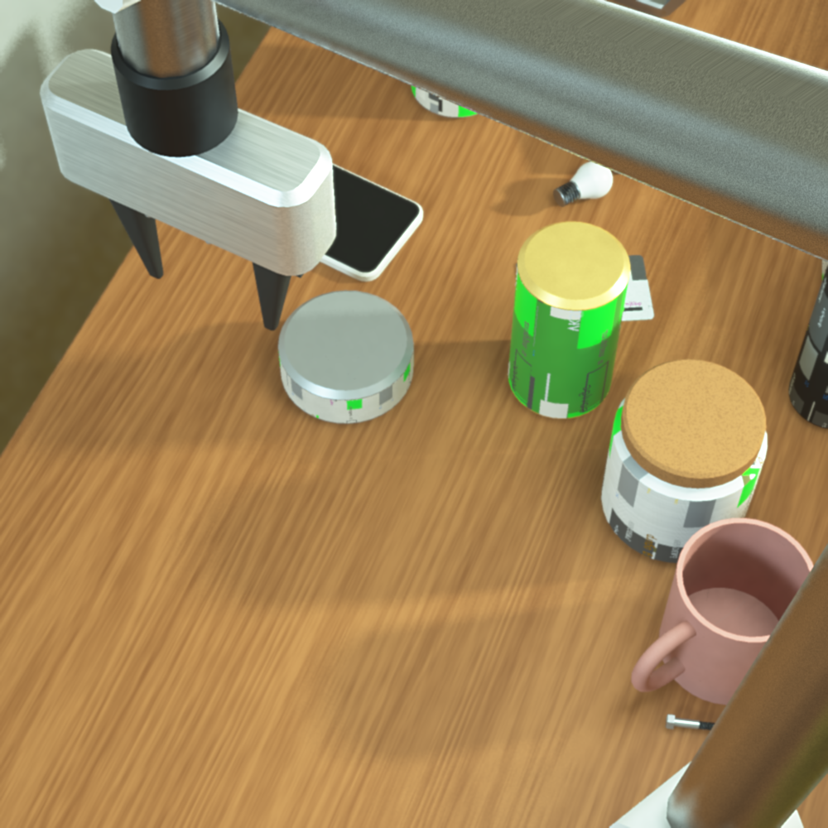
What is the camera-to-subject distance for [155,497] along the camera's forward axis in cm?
105.7

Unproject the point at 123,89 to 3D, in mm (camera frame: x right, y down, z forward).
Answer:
(-125, -140, 739)

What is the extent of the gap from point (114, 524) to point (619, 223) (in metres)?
0.401

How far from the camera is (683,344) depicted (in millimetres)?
1122

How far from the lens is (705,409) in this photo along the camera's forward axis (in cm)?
97.5

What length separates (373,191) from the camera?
118.3 cm

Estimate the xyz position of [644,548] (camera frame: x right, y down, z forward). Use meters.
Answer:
(0.137, 0.080, 1.022)

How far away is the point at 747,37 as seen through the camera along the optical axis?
1278 mm

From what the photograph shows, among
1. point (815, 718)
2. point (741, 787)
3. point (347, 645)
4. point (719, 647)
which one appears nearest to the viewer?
point (815, 718)

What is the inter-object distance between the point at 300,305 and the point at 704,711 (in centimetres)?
35.8

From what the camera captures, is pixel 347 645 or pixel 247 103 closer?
pixel 347 645

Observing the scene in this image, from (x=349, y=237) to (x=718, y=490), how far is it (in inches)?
13.09

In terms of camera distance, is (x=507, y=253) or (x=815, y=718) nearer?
(x=815, y=718)

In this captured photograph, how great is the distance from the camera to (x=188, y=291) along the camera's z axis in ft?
3.757

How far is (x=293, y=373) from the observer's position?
106.8 centimetres

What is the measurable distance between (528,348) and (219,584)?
9.18 inches

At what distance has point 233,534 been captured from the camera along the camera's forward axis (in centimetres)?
104.3
